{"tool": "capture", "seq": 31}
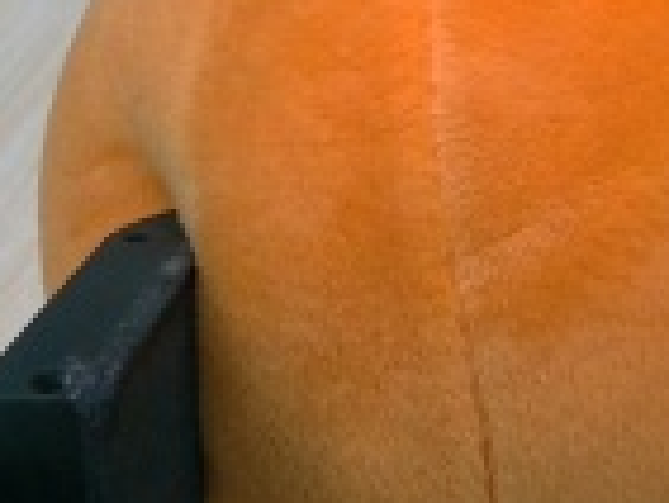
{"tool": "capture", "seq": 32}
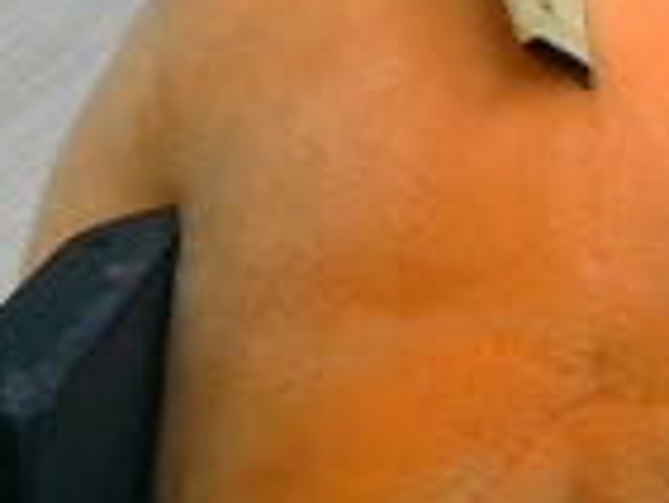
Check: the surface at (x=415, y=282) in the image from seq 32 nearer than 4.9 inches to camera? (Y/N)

Y

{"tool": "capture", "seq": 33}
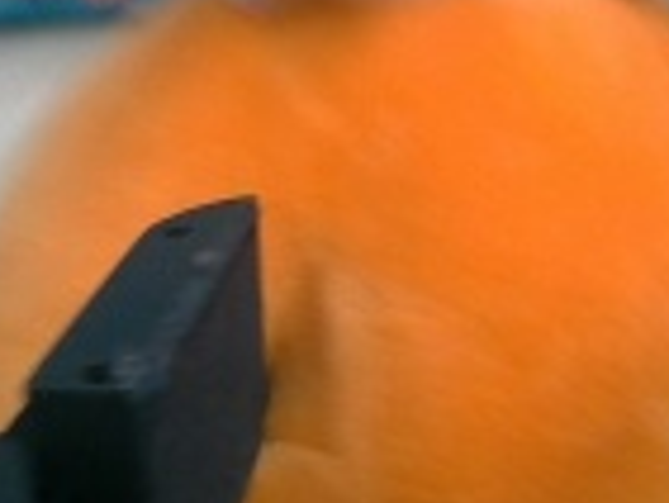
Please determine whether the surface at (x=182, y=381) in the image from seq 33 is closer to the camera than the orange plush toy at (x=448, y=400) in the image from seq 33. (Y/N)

Y

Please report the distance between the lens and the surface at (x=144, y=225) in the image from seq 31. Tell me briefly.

Roughly 3.5 inches.

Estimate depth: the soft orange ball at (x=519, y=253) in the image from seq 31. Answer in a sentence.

I'd estimate 2.9 inches.

